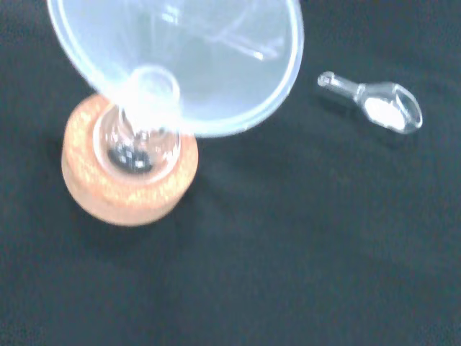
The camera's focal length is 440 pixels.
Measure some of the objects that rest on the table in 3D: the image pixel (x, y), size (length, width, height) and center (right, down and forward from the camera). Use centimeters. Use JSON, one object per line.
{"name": "round cork stand", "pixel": [109, 200], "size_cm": [7.7, 6.2, 3.1], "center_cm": [-6.4, -0.2, 26.7]}

